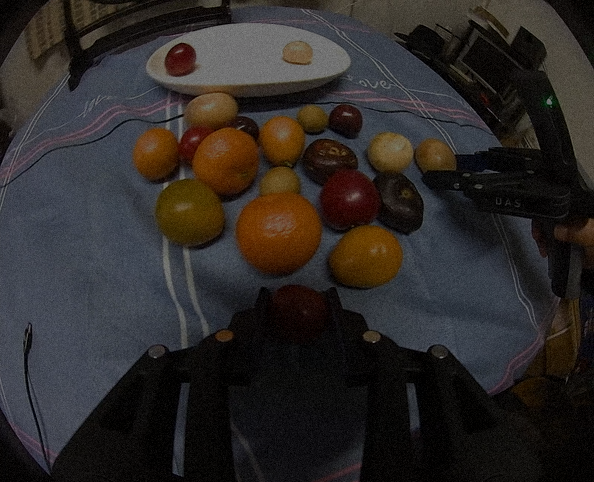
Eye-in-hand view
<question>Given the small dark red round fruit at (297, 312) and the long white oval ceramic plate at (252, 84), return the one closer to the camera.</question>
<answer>the small dark red round fruit</answer>
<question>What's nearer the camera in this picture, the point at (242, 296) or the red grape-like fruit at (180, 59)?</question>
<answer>the point at (242, 296)</answer>
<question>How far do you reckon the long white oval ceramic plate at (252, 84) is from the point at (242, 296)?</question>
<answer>16.1 centimetres</answer>
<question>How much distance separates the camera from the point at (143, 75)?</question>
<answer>20.1 centimetres</answer>
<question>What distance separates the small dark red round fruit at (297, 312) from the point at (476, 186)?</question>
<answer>14.9 centimetres</answer>
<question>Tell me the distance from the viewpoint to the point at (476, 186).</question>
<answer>12.5 centimetres</answer>
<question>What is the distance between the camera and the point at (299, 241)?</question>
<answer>11.0 centimetres</answer>
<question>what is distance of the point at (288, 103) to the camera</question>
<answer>20.3 centimetres</answer>
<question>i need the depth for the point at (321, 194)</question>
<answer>14.0 centimetres</answer>
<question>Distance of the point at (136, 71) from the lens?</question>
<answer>20.3 centimetres</answer>
